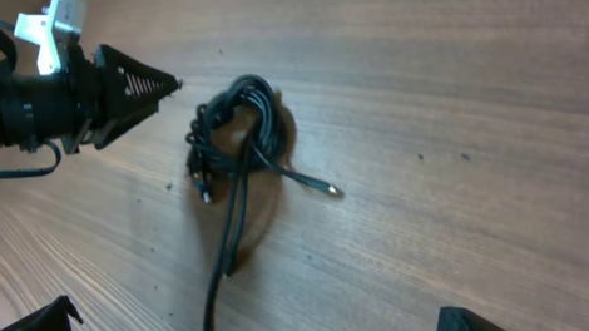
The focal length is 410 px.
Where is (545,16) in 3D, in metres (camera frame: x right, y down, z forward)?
(0.190, -0.113, 0.328)

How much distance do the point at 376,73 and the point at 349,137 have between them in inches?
2.57

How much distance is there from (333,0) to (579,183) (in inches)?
11.18

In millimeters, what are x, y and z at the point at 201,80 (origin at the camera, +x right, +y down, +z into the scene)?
(-116, -104, 495)

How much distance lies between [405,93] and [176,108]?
0.922 feet

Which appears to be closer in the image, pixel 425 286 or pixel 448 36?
pixel 425 286

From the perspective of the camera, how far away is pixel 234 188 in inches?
15.76

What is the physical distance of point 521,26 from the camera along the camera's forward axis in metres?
0.33

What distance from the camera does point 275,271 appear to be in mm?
357

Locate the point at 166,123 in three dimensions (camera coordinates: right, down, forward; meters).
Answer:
(-0.162, -0.053, 0.500)

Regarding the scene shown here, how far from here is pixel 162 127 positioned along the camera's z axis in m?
0.50

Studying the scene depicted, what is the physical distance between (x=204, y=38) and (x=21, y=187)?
39.7cm

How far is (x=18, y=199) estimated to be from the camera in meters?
0.61

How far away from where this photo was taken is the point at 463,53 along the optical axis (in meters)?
0.35

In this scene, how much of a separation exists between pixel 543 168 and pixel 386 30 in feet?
0.60

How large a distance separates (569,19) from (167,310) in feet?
1.39

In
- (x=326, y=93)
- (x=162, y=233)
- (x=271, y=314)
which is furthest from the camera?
(x=162, y=233)

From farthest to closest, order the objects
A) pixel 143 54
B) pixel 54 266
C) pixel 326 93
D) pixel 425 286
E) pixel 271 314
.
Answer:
1. pixel 143 54
2. pixel 54 266
3. pixel 326 93
4. pixel 271 314
5. pixel 425 286

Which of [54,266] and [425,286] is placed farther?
[54,266]

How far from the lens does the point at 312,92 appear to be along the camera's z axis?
408 millimetres

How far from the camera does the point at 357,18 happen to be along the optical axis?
41.4 centimetres

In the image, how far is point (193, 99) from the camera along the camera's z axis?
490 mm

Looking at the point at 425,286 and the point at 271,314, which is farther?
the point at 271,314
